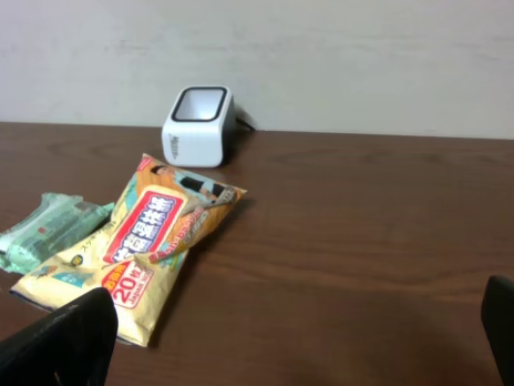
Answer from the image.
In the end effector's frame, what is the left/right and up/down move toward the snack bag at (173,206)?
left by 11.4 centimeters and down by 9.0 centimeters
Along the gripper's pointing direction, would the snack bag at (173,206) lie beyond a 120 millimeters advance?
yes
